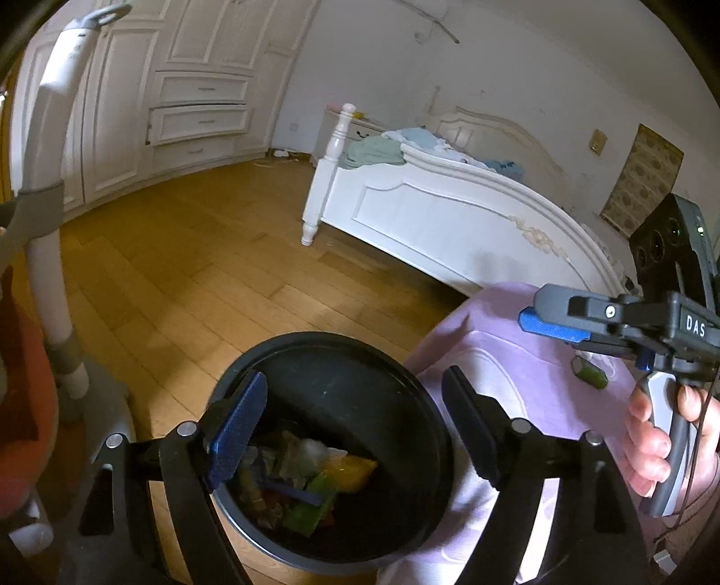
Measured in 3D, the distance from the black trash bin at <360, 356> to the white bed at <450, 216> is ninety-two centimetres.
From the lens, the white bed at <450, 216> is about one hundred eight centimetres away.
For the black trash bin at <360, 356> versus pixel <125, 376>, the deeper object is pixel <125, 376>.
Of pixel <263, 145> and pixel <314, 232>, the one with the larger depth is pixel <263, 145>.
Looking through the camera, pixel <480, 376> is about twenty-two centimetres away.
